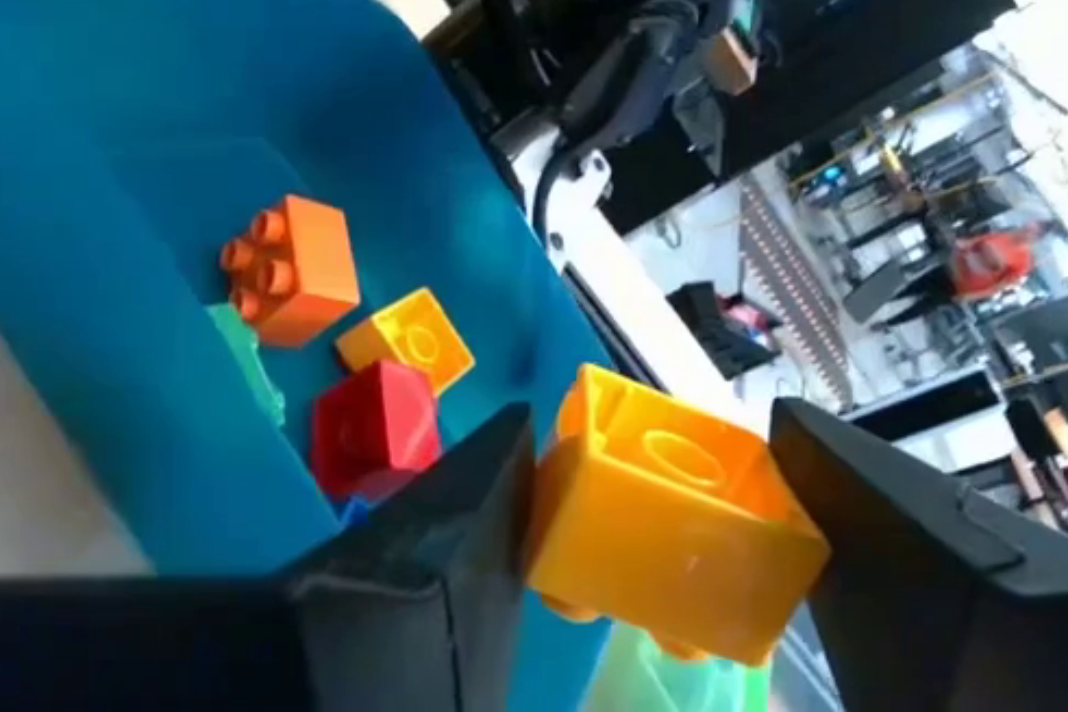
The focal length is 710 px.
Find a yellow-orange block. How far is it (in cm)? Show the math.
Pixel: (668, 501)
Endpoints: (538, 471), (811, 584)
Apparent size = √((811 − 538)² + (584 − 471)²) = 295 px
True size ≈ 3.6 cm
Distance = focal length × true size / apparent size = 710 × 3.6 / 295 = 8.7 cm
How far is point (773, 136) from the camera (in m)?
3.428
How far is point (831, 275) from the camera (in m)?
4.935
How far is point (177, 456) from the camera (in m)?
0.146
